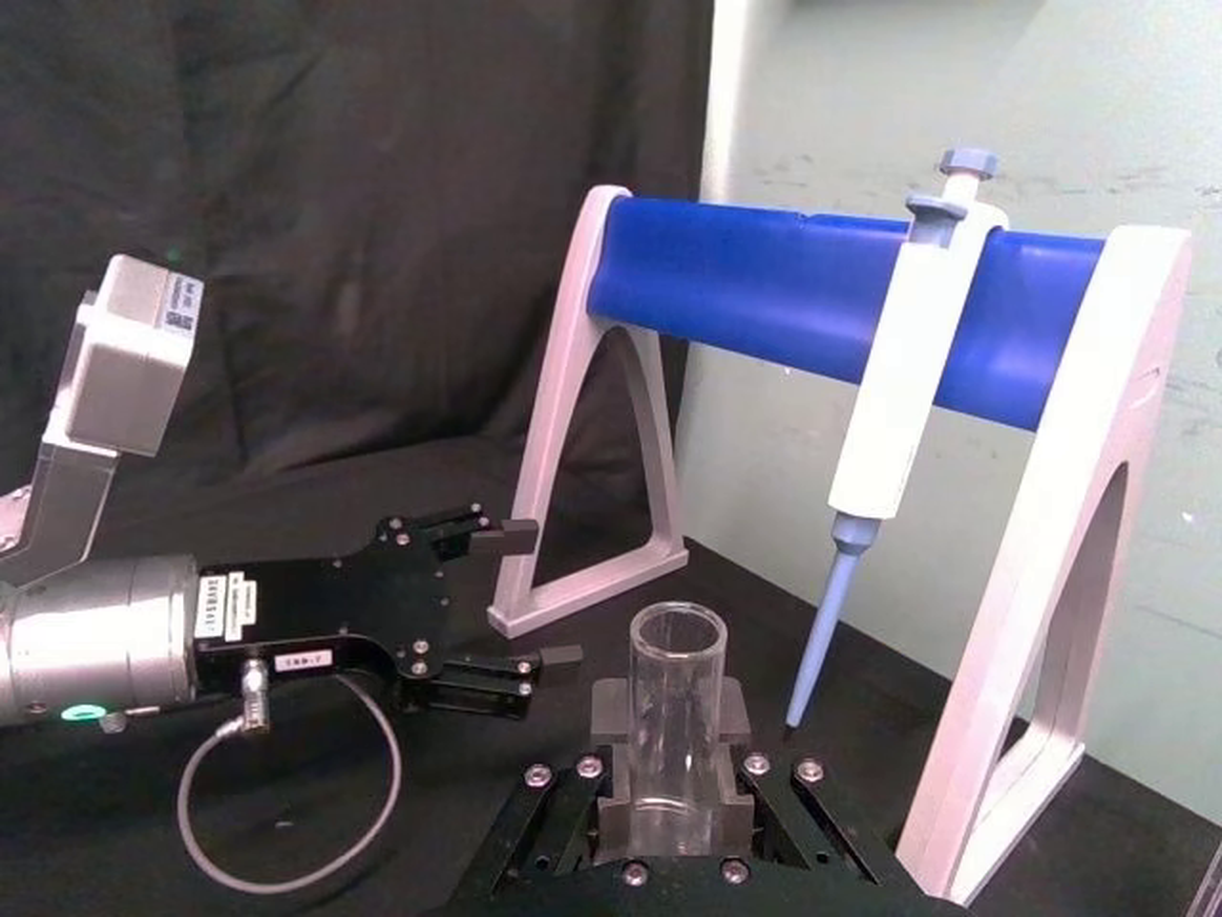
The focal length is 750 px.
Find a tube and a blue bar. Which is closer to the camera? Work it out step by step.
Tube: pixel (676, 663), depth ≈ 13.1 cm
Blue bar: pixel (783, 287), depth ≈ 35.0 cm
Comparison: 13.1 < 35.0
Answer: tube
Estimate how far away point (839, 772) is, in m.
0.40
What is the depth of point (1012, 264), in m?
0.28
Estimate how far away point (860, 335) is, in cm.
32.1
